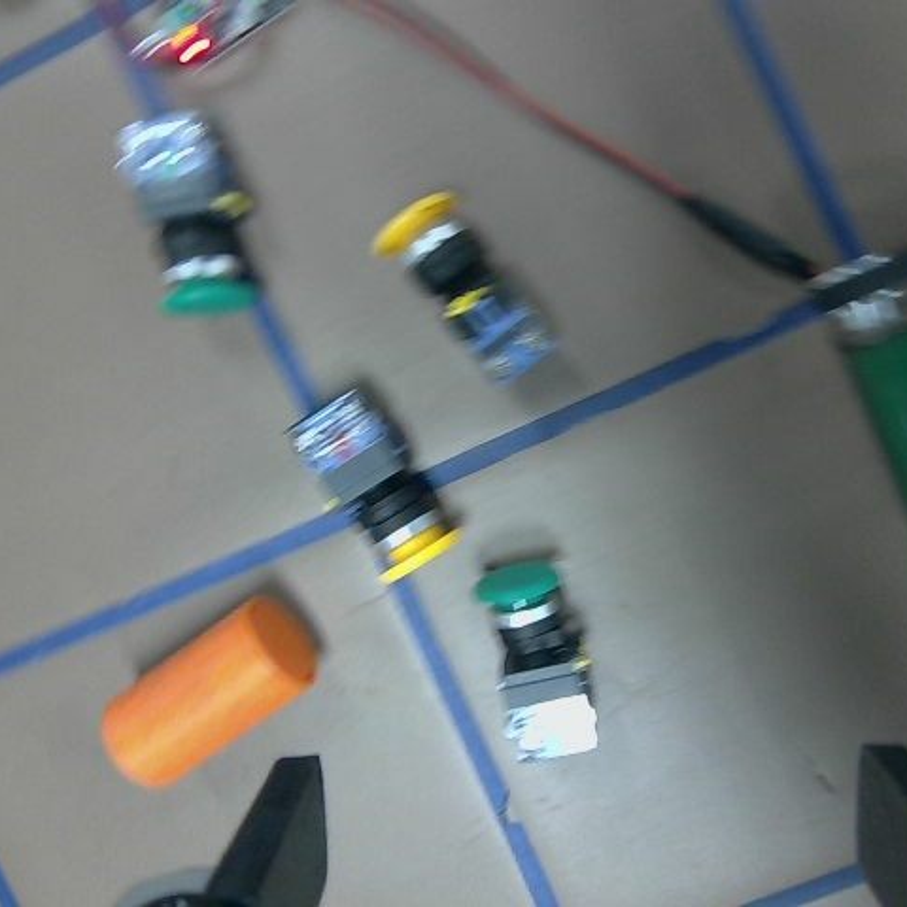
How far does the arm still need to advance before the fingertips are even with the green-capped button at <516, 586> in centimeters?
19.8
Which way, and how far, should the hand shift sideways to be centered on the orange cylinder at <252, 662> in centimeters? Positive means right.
-12.0
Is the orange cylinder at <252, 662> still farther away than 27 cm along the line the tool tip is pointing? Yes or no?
no
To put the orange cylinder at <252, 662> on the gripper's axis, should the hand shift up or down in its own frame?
down
